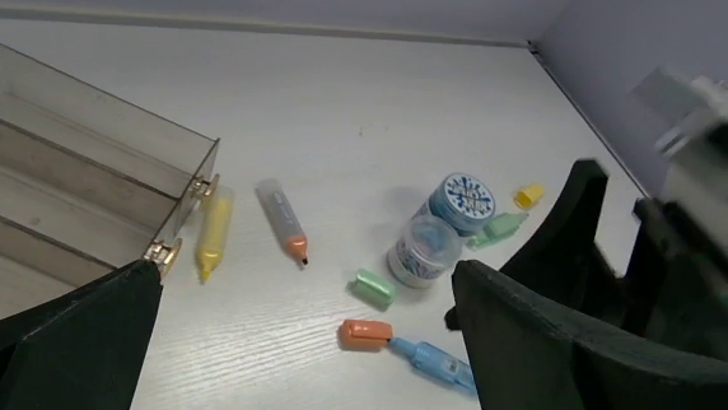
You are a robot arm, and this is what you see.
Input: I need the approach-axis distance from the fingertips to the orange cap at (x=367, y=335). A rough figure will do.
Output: About 0.12 metres.
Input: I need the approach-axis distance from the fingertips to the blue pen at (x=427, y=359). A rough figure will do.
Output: About 0.10 metres.
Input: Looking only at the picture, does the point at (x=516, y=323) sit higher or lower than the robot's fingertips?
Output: Lower.
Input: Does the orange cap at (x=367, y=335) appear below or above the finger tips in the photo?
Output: Below.
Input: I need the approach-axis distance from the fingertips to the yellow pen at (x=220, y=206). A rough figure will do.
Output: About 0.23 metres.
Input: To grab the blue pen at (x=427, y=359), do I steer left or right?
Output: Right.
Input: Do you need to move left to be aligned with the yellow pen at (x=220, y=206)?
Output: Yep.
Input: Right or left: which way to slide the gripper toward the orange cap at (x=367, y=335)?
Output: Right.
